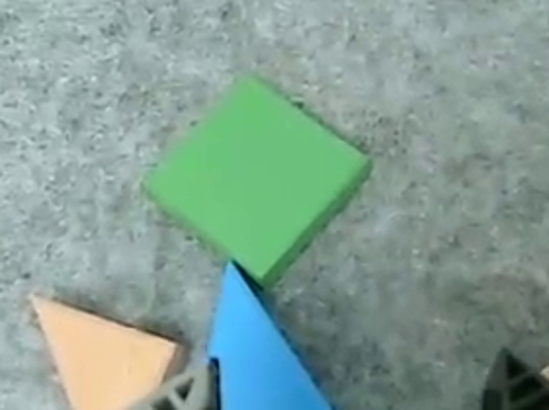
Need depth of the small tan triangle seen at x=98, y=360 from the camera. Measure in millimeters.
162
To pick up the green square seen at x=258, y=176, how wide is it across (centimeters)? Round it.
3
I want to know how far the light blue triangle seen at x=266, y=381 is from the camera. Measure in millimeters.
158
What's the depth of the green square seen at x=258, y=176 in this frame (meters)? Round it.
0.17
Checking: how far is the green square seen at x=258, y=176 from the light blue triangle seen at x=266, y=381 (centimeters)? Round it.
4
